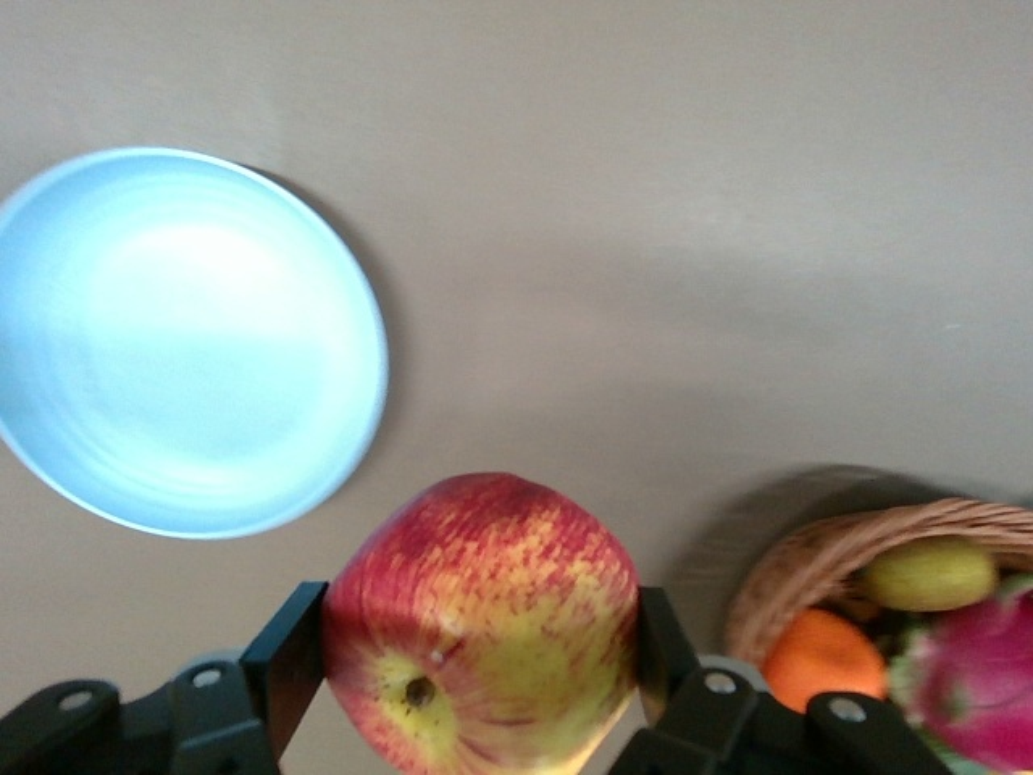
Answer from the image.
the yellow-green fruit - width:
4.3 cm.
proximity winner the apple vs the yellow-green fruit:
The apple.
